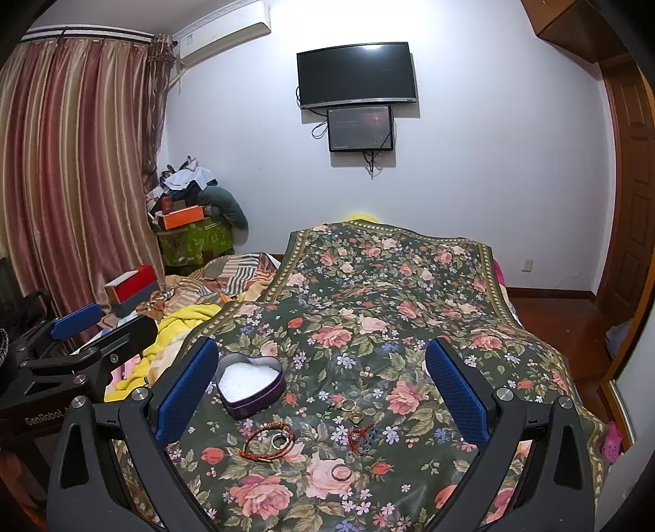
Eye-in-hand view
(1) Using depth, how far is pixel (252, 456) from pixel (440, 169)?
Solution: Roughly 162.0 cm in a straight line.
(2) Depth reading at pixel (252, 456)?
Solution: It's 22.1 cm away.
(3) Is pixel (339, 391) less than 20 cm from the camera? Write 1 for yes and 0 for no.
Solution: 0
(4) Is pixel (369, 158) farther from the camera than pixel (337, 292), or is it the other way around?
Solution: Looks like pixel (369, 158).
